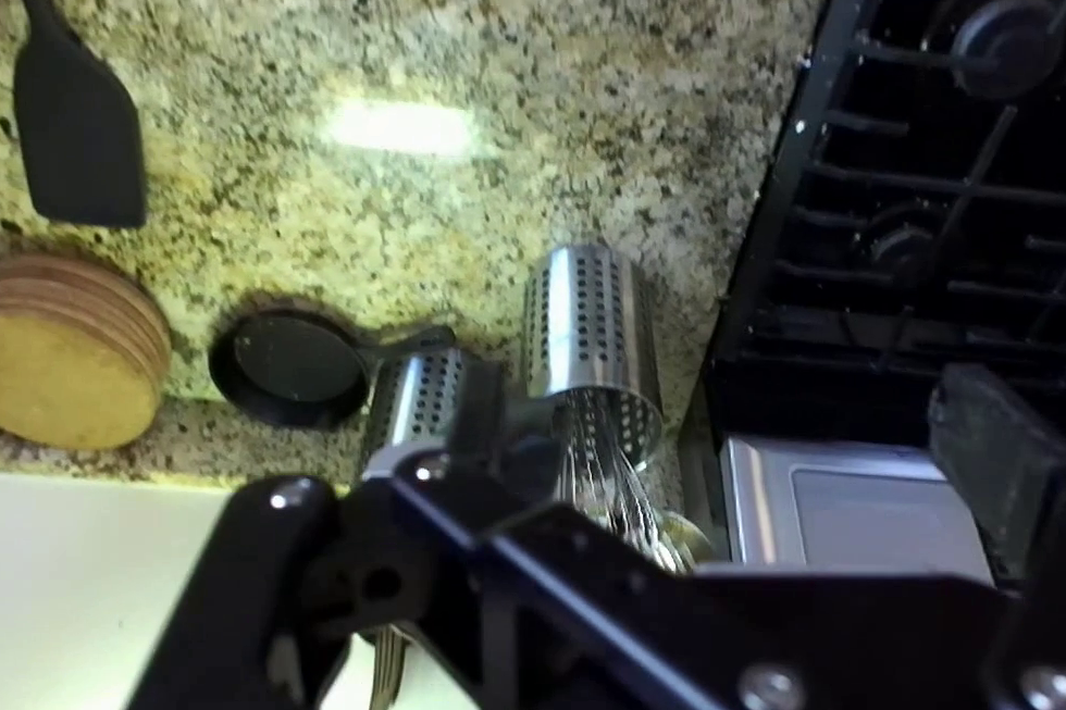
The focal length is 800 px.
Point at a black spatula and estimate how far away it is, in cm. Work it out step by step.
Pixel: (78, 120)
Endpoints: (13, 88), (116, 76)
Apparent size = sqrt((116 - 13)^2 + (88 - 76)^2) = 104 px
Physical size: about 8.2 cm
Depth = focal length * physical size / apparent size = 800 * 8.2 / 104 = 63.1 cm
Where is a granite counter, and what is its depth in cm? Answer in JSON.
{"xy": [309, 35], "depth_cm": 60.9}
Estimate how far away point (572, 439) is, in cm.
64.1
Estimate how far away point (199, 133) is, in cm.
66.1
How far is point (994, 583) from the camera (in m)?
0.669
